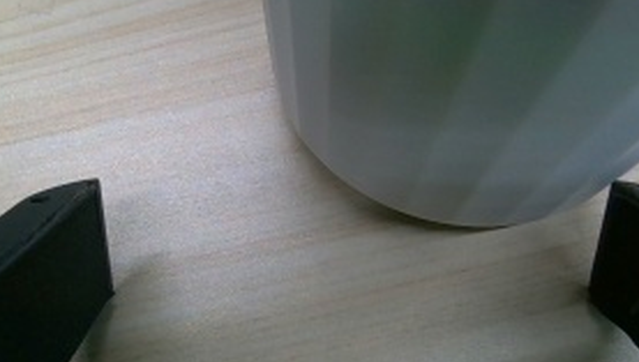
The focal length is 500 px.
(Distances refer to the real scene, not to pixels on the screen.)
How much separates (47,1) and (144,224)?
0.244ft

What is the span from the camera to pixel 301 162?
114 mm

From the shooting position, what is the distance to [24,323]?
6.5cm

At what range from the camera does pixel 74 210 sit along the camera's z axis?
0.076 m

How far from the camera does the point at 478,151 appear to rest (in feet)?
0.240

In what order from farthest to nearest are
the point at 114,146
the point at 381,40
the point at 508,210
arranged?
the point at 114,146
the point at 508,210
the point at 381,40

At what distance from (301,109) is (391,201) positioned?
0.081 ft

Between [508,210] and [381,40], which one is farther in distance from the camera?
[508,210]

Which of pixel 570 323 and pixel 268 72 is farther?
pixel 268 72

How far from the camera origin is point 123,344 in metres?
0.096

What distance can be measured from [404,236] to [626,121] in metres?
0.050

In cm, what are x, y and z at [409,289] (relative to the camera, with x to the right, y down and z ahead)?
(1.8, 2.2, 10.1)

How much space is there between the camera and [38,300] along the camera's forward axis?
0.221 feet

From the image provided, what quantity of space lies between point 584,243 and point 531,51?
0.066m

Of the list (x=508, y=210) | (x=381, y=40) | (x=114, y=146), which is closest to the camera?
(x=381, y=40)

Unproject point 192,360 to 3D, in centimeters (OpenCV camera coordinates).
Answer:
(-2.4, 3.4, 9.5)

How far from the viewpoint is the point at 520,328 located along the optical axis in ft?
0.322

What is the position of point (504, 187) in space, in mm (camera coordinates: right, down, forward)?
(30, 1, 83)

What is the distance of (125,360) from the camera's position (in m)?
0.095

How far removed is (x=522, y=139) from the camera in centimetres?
6.9

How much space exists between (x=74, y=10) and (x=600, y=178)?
0.130 m

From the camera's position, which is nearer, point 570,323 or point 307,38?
point 307,38

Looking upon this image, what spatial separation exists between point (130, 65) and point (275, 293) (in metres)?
0.069
